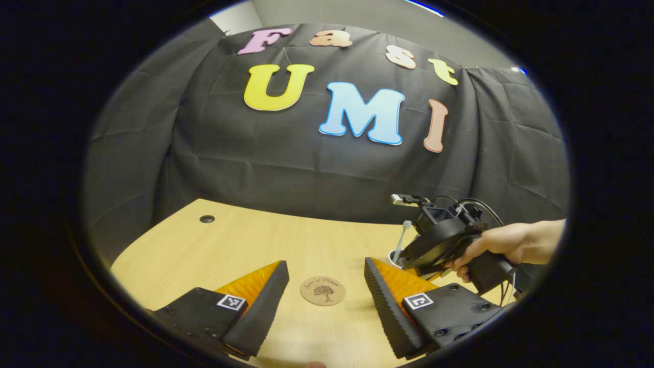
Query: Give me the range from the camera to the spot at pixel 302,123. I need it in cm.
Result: 71.3
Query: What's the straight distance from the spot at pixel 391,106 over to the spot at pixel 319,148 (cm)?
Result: 46.4
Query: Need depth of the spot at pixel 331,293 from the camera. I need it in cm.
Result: 30.6
